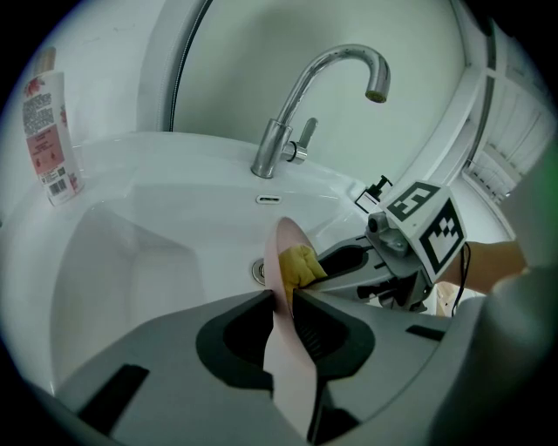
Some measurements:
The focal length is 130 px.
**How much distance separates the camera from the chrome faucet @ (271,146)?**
It's 8.4 in away.

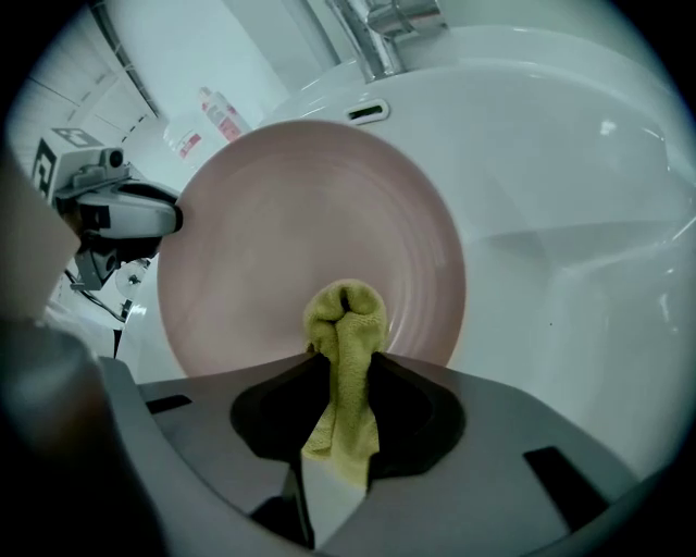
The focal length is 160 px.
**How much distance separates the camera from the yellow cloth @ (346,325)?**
It's 3.7 in away.

